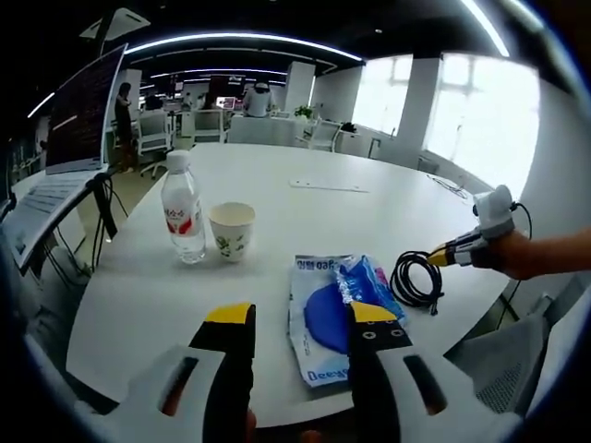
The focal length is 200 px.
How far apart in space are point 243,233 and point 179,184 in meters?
0.116

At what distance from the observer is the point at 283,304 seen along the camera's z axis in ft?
0.839

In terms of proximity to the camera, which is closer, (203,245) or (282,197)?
(203,245)

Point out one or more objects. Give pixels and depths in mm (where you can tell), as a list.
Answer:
- thin flat strip [329, 187]: 656 mm
- blue tissue pack [334, 315]: 240 mm
- paper cup [232, 230]: 263 mm
- water bottle [184, 207]
- stand [103, 205]

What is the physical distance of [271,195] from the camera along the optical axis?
536 millimetres

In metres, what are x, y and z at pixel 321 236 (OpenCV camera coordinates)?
(0.043, 0.035, 0.412)

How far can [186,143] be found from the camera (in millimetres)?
3598

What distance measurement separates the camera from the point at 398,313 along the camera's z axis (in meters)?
0.218

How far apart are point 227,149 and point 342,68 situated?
5782 mm

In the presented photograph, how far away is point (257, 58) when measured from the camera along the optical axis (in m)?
4.421

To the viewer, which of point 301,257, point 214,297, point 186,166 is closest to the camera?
point 186,166

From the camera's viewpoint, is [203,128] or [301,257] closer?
[301,257]

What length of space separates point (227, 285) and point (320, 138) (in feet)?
9.166

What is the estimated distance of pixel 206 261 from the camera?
292 mm

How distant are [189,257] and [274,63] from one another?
7.005 metres

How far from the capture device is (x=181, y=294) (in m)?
0.227

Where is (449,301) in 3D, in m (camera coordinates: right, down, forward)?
(0.298, 0.164, 0.285)

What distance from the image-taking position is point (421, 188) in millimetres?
959
